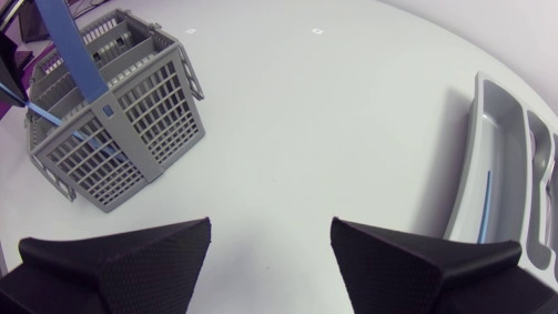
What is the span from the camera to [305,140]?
261 millimetres

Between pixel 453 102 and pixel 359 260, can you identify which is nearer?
pixel 359 260

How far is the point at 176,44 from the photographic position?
16.9cm

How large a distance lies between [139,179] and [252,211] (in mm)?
116

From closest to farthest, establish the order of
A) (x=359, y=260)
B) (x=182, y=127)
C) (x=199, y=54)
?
(x=359, y=260) → (x=182, y=127) → (x=199, y=54)

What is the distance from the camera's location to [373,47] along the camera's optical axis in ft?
1.20

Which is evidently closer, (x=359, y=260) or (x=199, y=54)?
(x=359, y=260)

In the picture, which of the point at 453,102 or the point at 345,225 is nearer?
the point at 345,225

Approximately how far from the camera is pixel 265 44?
0.37 metres

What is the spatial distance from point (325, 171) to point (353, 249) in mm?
155

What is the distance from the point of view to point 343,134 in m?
0.26

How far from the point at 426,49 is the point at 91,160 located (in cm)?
51.3

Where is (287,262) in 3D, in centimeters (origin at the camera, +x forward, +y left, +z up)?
(19.2, -0.7, -8.6)

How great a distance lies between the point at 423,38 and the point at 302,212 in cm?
42.6

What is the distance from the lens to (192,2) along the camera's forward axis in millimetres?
513

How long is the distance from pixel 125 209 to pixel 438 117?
38.3 cm

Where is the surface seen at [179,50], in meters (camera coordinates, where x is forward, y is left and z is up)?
(0.176, 0.079, 0.085)

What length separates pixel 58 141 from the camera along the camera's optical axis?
0.425 ft

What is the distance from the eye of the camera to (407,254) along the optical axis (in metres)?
0.06

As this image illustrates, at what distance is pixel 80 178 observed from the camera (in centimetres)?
16.3

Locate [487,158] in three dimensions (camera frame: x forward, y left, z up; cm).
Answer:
(24.0, -26.5, -0.1)

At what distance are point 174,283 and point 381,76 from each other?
1.134 ft

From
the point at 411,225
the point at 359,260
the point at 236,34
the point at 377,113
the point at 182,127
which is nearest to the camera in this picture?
the point at 359,260
